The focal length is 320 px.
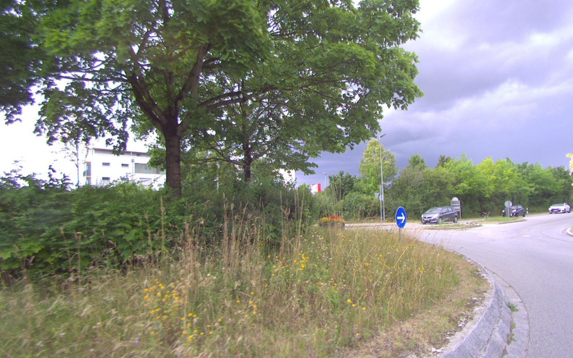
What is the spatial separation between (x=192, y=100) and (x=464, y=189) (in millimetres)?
42264

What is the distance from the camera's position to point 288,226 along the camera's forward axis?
24.9 ft

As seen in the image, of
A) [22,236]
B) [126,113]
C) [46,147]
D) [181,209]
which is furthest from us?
[46,147]

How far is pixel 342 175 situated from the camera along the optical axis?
3532 centimetres

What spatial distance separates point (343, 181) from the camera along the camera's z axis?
114ft

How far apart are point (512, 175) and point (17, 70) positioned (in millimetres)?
51880

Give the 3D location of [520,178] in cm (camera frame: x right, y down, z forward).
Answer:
(3690, -11, 4906)

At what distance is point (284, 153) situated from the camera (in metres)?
13.9

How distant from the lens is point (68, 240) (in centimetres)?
441

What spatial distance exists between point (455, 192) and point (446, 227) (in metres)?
24.0

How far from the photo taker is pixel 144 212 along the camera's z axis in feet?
15.9

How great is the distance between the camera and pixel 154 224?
195 inches

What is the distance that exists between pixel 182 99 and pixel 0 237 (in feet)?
10.0

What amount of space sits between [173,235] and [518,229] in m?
17.7

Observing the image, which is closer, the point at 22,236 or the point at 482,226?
the point at 22,236

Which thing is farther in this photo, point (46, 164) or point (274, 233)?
point (274, 233)

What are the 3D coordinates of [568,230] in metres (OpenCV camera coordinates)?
(13.11, 2.31, 14.34)

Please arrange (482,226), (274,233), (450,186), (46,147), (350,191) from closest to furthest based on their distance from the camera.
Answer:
(274,233), (46,147), (482,226), (350,191), (450,186)

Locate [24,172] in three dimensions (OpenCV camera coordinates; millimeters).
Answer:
(-4050, -98, 5160)

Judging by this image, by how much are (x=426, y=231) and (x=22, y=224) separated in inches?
611

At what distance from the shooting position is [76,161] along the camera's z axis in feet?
43.7

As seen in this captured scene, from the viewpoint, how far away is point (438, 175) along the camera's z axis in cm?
3415

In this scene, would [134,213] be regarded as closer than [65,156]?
Yes
